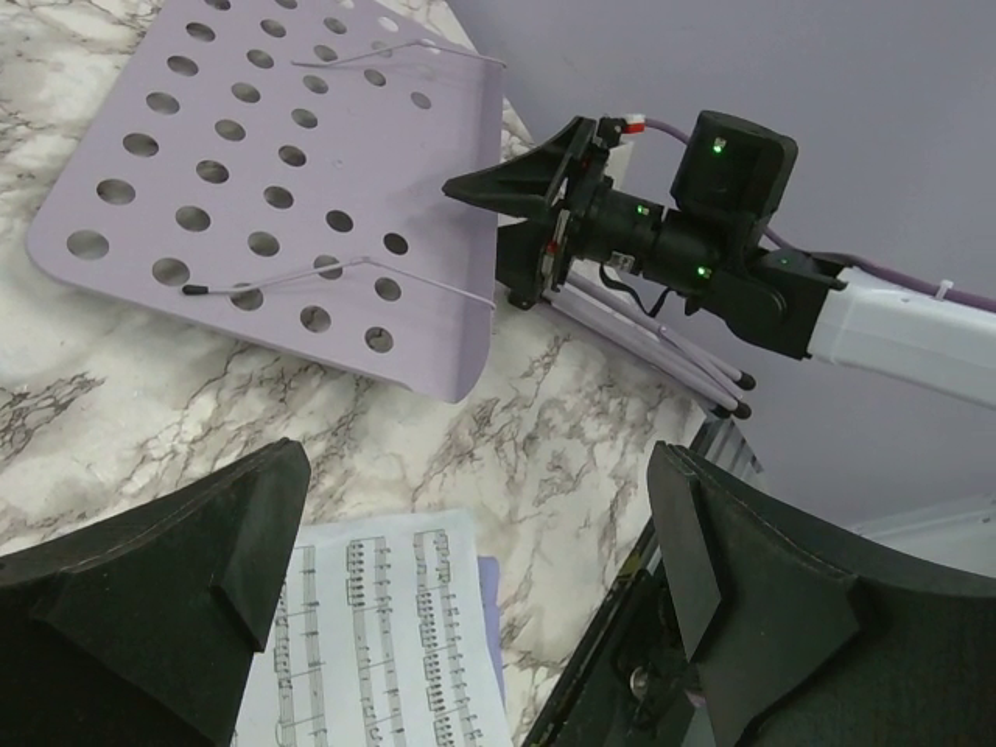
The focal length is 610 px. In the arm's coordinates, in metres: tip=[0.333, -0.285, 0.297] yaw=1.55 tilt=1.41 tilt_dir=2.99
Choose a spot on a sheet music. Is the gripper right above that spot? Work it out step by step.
Sheet music: pixel (375, 660)
Where the gripper would land: (172, 596)
Gap right in the image ≈ 0.133 m
Gap up in the image ≈ -0.027 m
Image right, in the arm's axes = (cos(yaw), sin(yaw)) = (cos(1.55), sin(1.55)) = (0.021, 1.000)
Image up, in the arm's axes = (-sin(yaw), cos(yaw)) = (-1.000, 0.021)
Move = gap right × image right + gap up × image up = 0.133 × (0.021, 1.000) + (-0.027) × (-1.000, 0.021) = (0.030, 0.132) m
Target = tip + move = (0.333, -0.285) + (0.030, 0.132) = (0.363, -0.153) m
Length of the move = √(0.030² + 0.132²) = 0.135 m
Lined up (within 0.02 m)? 0.135 ≥ 0.02, so no
